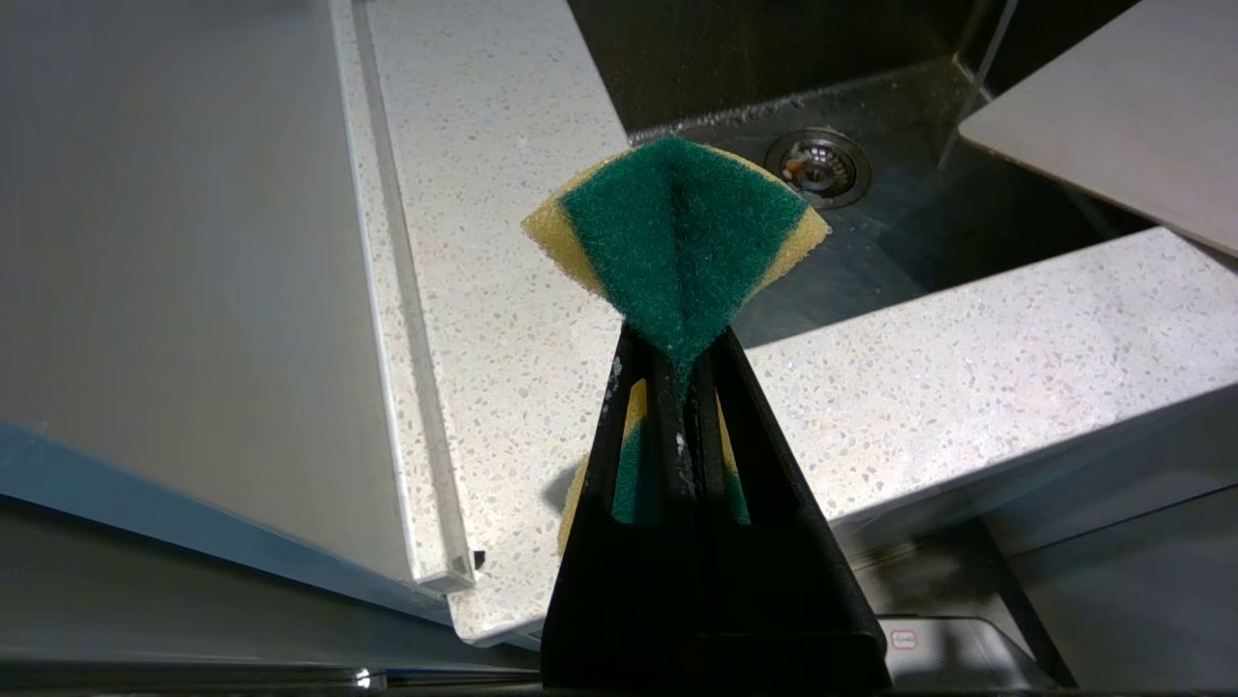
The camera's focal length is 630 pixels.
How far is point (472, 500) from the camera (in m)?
0.32
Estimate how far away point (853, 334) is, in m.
0.36
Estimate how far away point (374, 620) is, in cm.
25.5
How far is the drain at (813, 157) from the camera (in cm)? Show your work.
Actual size ≈ 11.5 cm
Endpoints: (785, 134), (861, 196)
Size in pixels = √((861 − 785)² + (196 − 134)²) = 98 px
Distance from the camera = focal length × actual size ÷ size in pixels = 630 × 11.5 ÷ 98 = 73.9 cm
